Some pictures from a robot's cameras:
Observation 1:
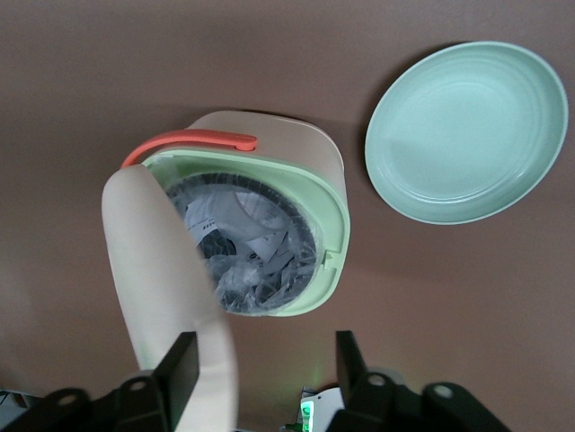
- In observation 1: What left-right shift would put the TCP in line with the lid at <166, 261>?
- left: 2 inches
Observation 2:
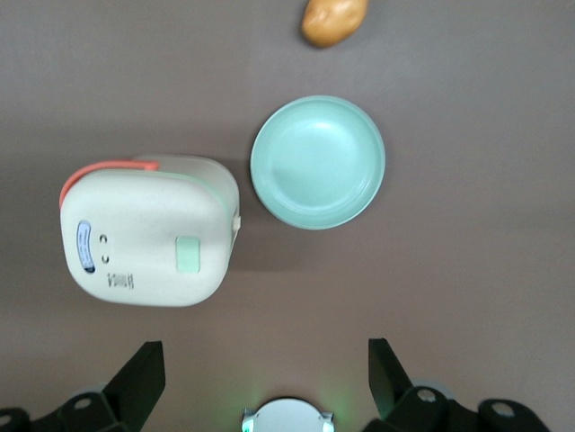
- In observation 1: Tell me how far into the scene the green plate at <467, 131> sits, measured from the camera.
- 15 inches
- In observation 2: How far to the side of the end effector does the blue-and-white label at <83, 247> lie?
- left: 9 inches
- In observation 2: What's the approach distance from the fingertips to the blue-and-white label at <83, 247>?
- 9 inches
